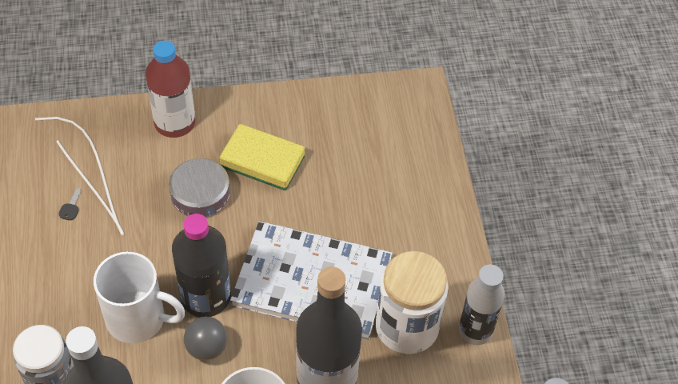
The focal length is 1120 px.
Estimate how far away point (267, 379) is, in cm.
137.7
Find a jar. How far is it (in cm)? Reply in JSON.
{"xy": [41, 356], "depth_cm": 135.2}
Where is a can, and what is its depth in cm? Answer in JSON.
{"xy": [199, 187], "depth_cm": 158.2}
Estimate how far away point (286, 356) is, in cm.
147.7
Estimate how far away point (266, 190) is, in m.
1.625
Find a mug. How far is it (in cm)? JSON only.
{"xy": [129, 286], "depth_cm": 150.7}
